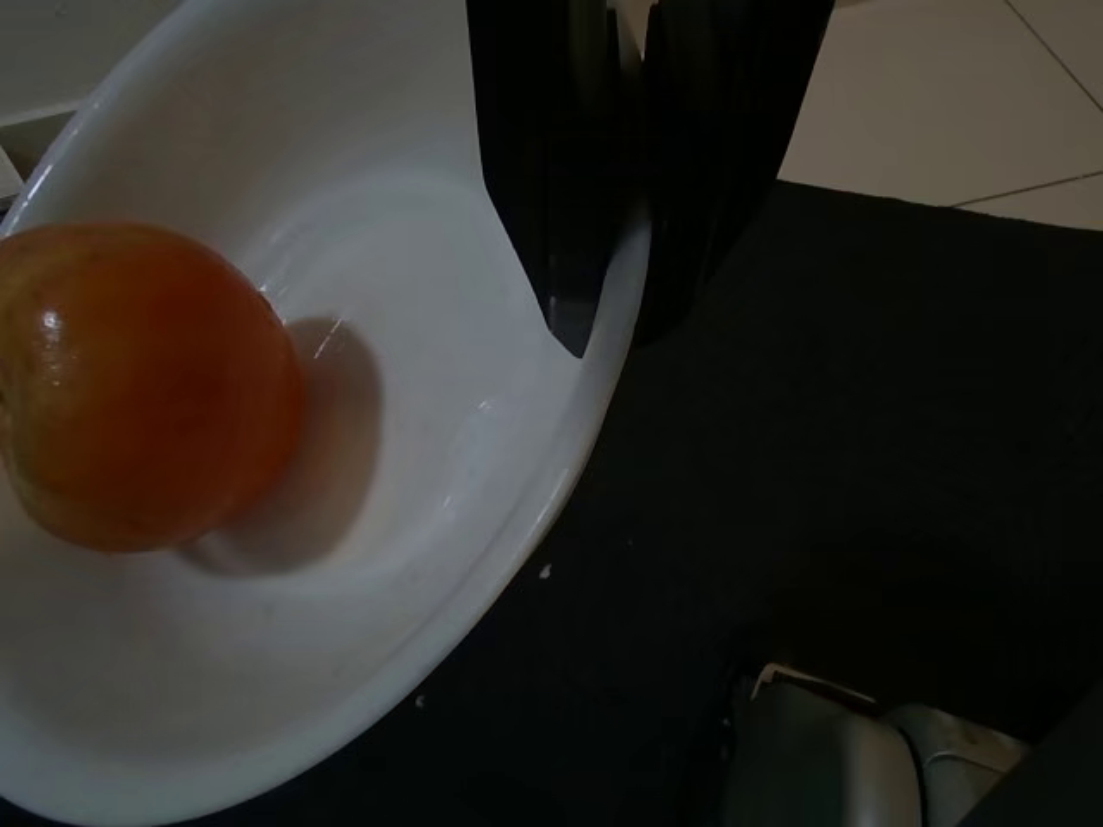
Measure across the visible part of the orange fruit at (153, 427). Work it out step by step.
Physical span ~ 6.2 cm
Edge pixels: (153, 226), (153, 548)
Span in the image = 548 - 226 = 322 px
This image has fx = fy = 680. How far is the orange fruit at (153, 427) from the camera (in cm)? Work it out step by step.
Depth = focal length * physical span / span in the image = 680 * 6.2 / 322 = 13.1 cm
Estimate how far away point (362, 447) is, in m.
0.144
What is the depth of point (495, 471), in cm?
12.4
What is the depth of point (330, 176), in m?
0.170
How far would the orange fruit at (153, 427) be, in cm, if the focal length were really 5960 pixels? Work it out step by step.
Depth = focal length * physical span / span in the image = 5960 * 6.2 / 322 = 114.8 cm
